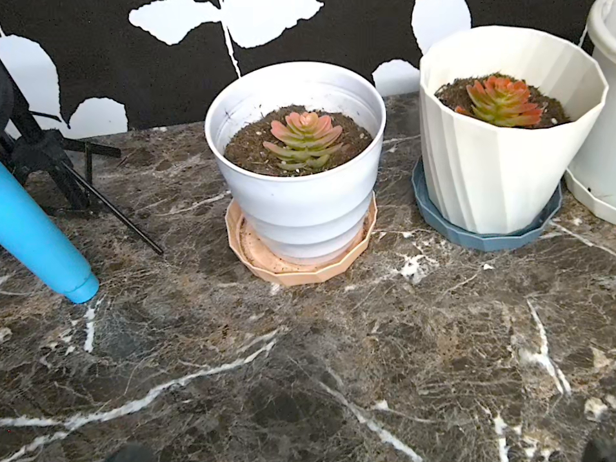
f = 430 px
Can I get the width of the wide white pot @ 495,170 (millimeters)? 117 mm
